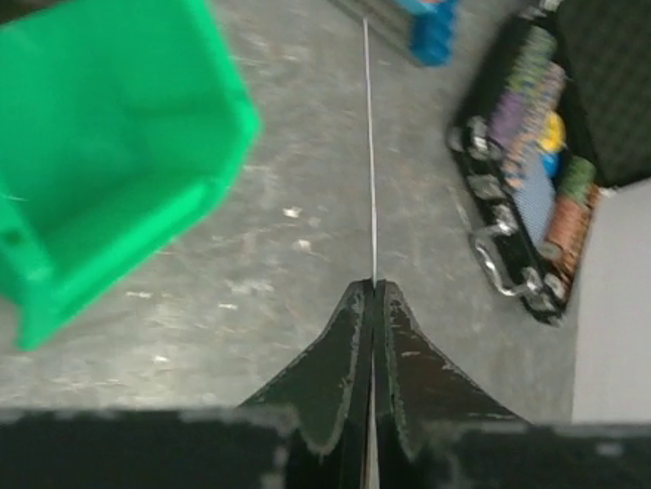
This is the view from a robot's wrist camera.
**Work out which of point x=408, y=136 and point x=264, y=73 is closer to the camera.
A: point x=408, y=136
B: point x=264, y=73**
B

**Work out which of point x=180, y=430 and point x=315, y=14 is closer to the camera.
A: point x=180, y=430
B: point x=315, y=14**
A

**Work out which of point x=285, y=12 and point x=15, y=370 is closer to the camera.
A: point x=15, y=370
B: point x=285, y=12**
A

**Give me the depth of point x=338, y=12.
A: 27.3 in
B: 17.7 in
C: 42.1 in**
B

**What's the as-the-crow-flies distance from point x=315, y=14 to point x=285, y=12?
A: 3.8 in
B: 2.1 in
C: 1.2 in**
C

